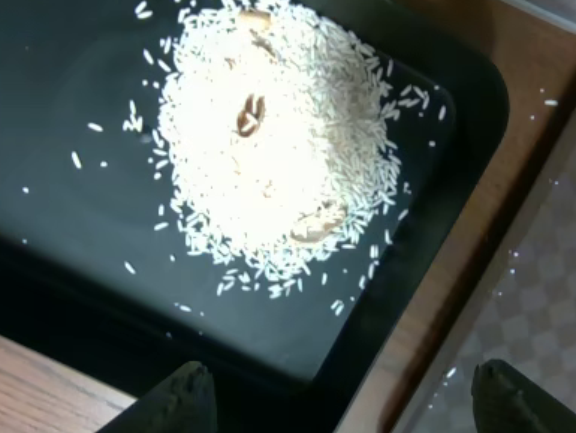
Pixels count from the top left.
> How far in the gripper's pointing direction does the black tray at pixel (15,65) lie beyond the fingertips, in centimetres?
around 15.1 centimetres
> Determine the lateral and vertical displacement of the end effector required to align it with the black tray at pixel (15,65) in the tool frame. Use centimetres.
left by 14.4 centimetres, then up by 3.8 centimetres
